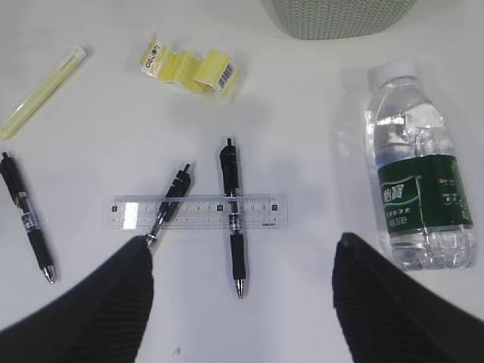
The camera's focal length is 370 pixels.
Check the distance from my fingertips to the ruler seen at [262, 211]. Answer in centimetres. No need to be exact. -> 22cm
how far in front of the tool tip is the yellow pen seen at [72, 60], along the approach
Answer in centimetres. No need to be exact. -> 32cm
how do i move the hand so it points straight at the yellow pen seen at [72, 60], left/right and up/down
Answer in centimetres. No need to be exact. -> left 18cm and up 1cm
